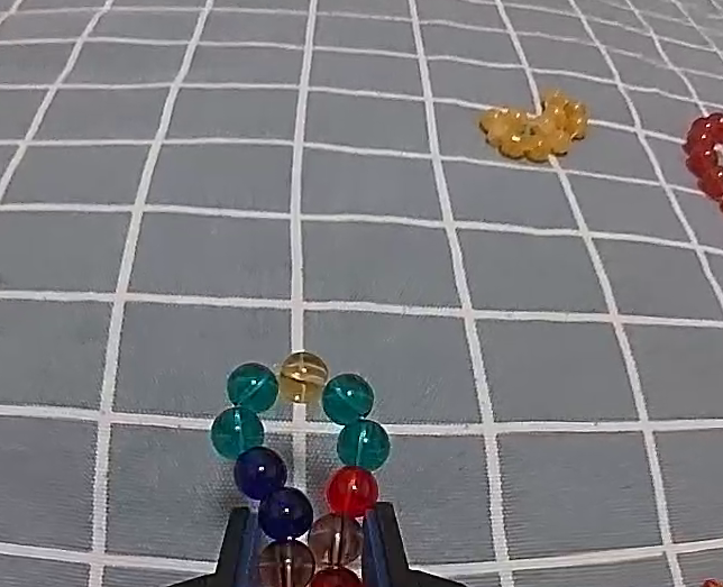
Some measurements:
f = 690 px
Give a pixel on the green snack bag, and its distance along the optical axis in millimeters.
Not in frame.
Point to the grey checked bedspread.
(90, 137)
